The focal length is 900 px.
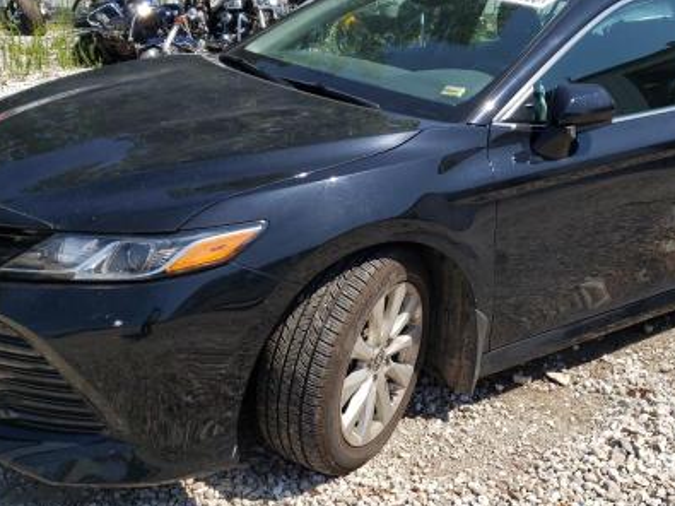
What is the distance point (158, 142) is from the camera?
269cm

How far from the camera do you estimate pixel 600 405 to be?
11.1 feet

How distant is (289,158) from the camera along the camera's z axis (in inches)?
101

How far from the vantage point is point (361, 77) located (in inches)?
126

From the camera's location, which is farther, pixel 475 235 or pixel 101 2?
pixel 101 2

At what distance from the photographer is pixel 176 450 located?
2474 mm

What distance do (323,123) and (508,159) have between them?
23.9 inches

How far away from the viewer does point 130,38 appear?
9.36 metres

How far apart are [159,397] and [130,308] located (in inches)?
10.2

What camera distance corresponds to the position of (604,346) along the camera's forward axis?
384 centimetres

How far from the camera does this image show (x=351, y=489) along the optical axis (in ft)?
9.35

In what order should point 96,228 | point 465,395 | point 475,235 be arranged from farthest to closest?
point 465,395
point 475,235
point 96,228

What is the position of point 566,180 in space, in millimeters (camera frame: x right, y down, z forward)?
(779, -247, 3012)

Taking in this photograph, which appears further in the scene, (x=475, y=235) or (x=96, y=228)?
(x=475, y=235)

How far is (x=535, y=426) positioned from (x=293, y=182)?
1.39m

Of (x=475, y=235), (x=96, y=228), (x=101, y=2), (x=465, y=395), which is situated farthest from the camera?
(x=101, y=2)

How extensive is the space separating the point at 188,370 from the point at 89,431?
309 millimetres

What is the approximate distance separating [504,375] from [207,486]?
52.0 inches

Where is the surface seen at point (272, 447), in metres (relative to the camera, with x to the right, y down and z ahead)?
(-0.19, 0.58, 2.74)

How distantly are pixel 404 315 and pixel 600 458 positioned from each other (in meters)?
0.88

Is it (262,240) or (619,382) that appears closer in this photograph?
(262,240)

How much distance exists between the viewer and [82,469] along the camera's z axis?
243 cm

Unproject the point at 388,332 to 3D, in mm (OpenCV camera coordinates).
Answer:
(160, 246, 2795)
